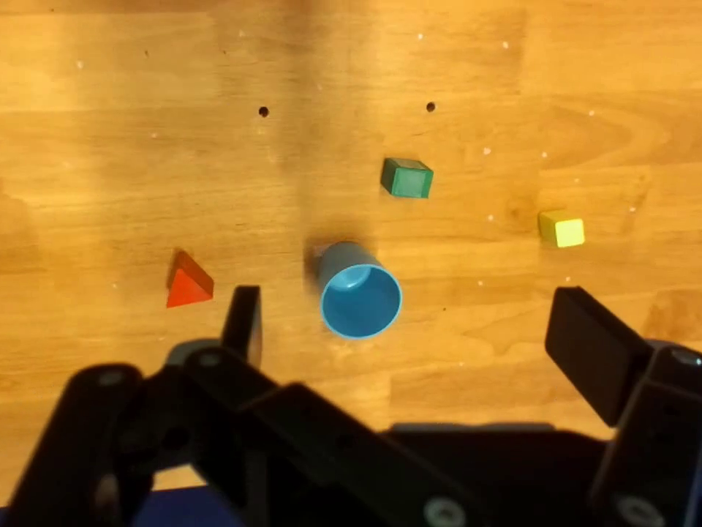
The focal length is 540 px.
Could you tell me how far apart the red block located at 190,281 and the green block located at 408,179 really are? No need to be exact.
Around 24 cm
Could you tell me how far apart the blue cup located at 362,301 and the point at 514,329 really are? No need to be exact.
Around 21 cm
Could you tell me how far apart the yellow block located at 562,229 and the point at 359,264 really are? No need to be exact.
Around 23 cm
